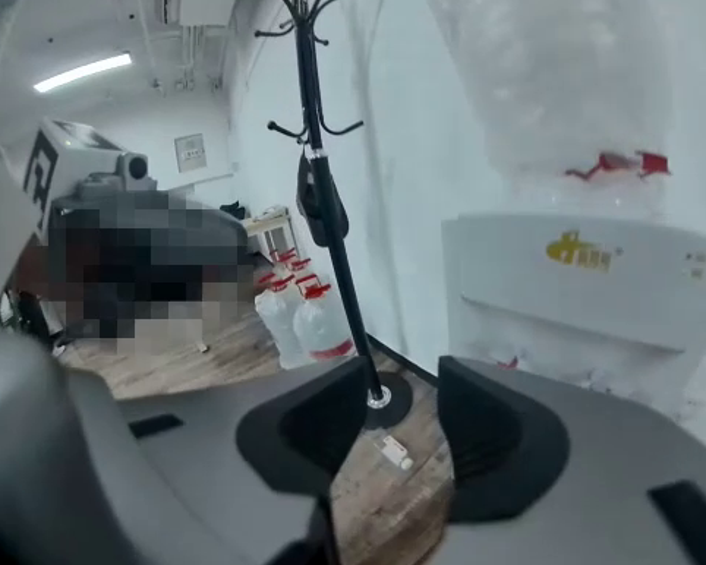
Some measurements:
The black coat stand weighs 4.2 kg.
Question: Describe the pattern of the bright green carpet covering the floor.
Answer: The floor isn't covered in green carpet; it has a brownish wood-look surface.

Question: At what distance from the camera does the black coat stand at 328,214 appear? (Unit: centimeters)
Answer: The depth is 62 centimeters.

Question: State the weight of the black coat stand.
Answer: The black coat stand weighs 4.2 kg.

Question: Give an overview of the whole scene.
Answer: A gripper with dark fingertips points towards a black coat stand in a white-walled room with a wood-look floor. Clear plastic jugs with red handles stand behind it, and a white water dispenser is on the right. A small white item lies on the floor near the stand's base, and part of the left side is pixelated.

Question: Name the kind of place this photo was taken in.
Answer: An indoor room, possibly an office or workspace

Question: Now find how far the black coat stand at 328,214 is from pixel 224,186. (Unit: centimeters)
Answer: My estimate is 388 centimeters.

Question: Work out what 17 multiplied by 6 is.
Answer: 102

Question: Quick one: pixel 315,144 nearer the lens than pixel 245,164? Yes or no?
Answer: yes

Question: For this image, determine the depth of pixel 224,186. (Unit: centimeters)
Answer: It's roughly 348 centimeters from the lens.

